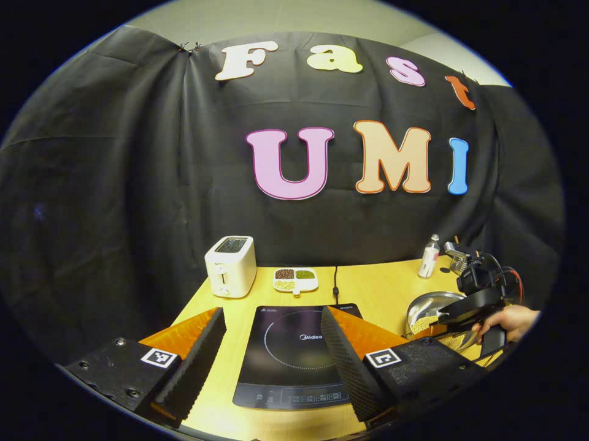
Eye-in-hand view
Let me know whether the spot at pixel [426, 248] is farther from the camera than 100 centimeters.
no
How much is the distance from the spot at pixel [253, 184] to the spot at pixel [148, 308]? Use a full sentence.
The spot at pixel [253, 184] and the spot at pixel [148, 308] sit about 70.8 centimeters from each other.
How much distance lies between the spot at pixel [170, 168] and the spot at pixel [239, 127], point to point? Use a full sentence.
The 3D distance between the spot at pixel [170, 168] and the spot at pixel [239, 127] comes to 33.6 centimeters.
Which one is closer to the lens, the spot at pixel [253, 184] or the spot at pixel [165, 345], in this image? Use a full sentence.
Looking at the spot at pixel [253, 184] and the spot at pixel [165, 345], the camera sits closer to the spot at pixel [165, 345].
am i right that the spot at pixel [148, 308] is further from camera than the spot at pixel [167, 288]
no
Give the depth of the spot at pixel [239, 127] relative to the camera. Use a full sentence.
The spot at pixel [239, 127] appears at a camera distance of 65.2 centimeters.
